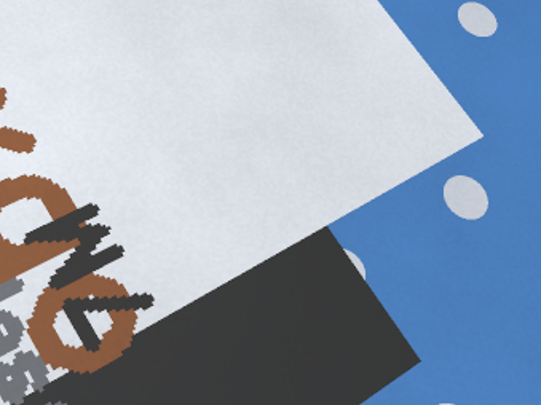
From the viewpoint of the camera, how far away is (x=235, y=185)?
13.8 cm

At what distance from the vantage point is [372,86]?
0.511 feet

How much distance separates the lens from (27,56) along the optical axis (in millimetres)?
138

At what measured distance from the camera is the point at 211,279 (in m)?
0.130

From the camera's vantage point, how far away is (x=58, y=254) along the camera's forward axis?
125 mm

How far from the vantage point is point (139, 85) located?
142 millimetres

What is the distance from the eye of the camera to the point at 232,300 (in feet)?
0.425

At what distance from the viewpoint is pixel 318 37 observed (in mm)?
157
